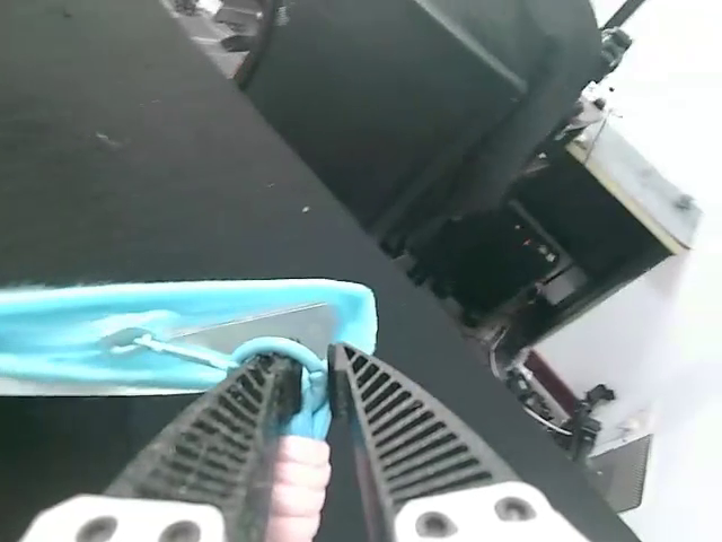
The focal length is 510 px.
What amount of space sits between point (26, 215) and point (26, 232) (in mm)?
14

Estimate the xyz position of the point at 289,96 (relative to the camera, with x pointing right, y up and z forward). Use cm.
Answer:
(-9.4, 23.9, 73.3)

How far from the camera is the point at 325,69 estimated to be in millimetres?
686

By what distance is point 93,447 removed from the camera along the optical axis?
0.276 meters

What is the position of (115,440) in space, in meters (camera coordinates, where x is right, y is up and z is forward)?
(-0.132, -0.098, 0.284)

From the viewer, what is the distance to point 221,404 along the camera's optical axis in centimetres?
10.1

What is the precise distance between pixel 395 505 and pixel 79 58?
20.08 inches

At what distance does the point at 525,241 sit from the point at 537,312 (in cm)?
35.3

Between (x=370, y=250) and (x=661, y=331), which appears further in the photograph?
(x=661, y=331)

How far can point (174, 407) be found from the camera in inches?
12.16

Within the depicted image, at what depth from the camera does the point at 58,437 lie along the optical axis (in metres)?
0.270

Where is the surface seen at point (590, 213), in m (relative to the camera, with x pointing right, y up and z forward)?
(0.663, 0.140, 1.446)

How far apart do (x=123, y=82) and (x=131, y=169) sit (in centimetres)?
11.5

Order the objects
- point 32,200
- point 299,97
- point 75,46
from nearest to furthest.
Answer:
point 32,200 < point 75,46 < point 299,97

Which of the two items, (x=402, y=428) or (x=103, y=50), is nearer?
(x=402, y=428)

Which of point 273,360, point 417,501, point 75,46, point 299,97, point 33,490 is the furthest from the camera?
point 299,97

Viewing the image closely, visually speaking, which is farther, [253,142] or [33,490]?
[253,142]

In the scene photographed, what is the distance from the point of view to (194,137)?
1.563 feet

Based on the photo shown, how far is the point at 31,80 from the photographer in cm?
41.5

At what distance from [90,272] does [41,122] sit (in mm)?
144

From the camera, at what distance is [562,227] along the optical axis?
4.935ft

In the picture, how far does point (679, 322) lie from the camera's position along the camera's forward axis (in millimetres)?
1426

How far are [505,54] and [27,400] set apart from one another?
0.612m
